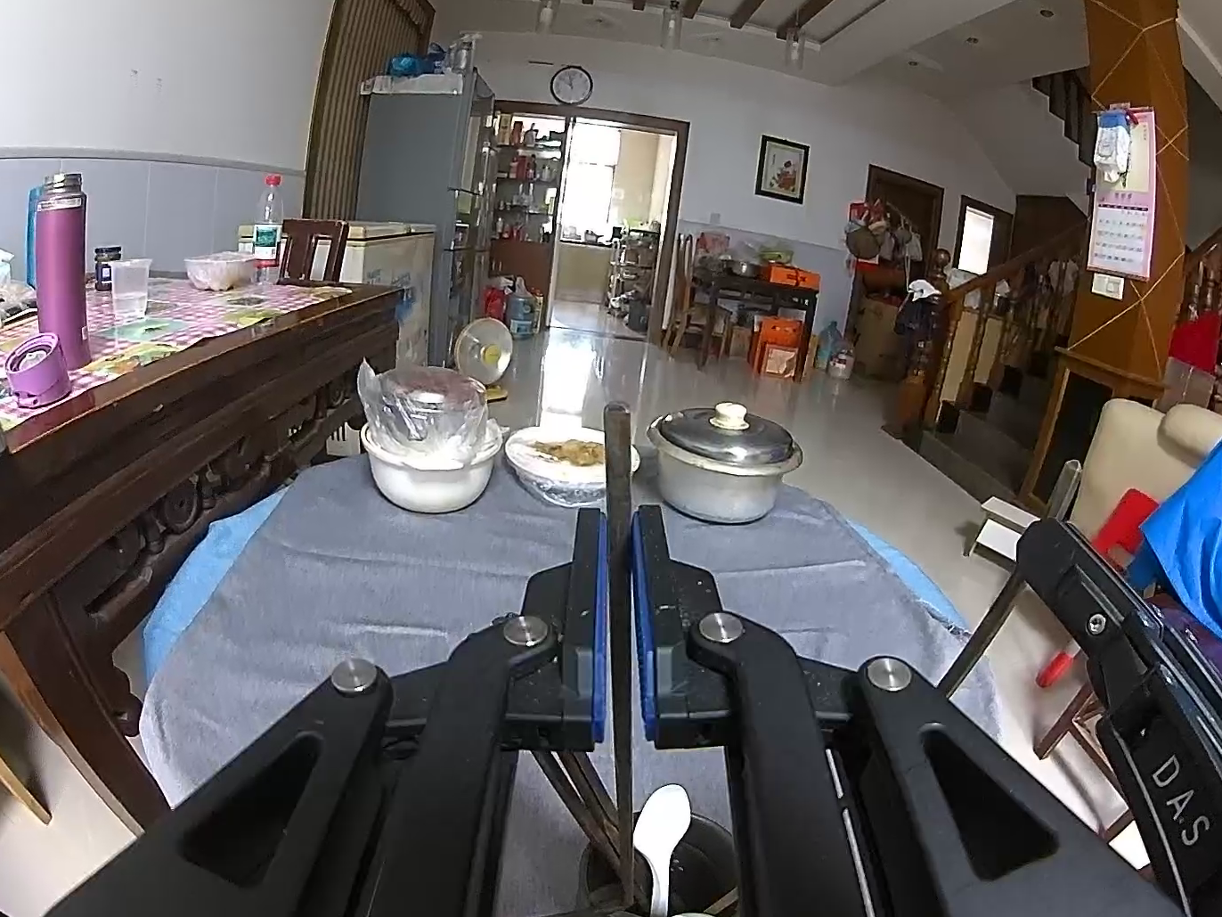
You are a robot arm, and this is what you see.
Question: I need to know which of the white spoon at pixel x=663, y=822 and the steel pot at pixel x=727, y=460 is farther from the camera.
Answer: steel pot

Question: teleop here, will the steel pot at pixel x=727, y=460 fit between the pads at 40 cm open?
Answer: yes

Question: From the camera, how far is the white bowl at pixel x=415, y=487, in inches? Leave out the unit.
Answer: 24.4

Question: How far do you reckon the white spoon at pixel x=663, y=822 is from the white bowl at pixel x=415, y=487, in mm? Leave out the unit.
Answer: 501

